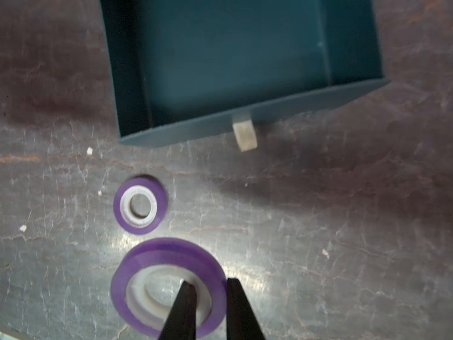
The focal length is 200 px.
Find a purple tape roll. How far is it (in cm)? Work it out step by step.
Location: (142, 185)
Endpoints: (113, 205), (166, 205)
Apparent span = 166 - 113 = 53 px
Physical span ≈ 5.6 cm
Distance from the camera = focal length × physical span / apparent span = 200 × 5.6 / 53 = 21.1 cm
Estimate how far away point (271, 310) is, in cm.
20.1
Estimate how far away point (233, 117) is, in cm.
14.5
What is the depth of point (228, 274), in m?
0.205
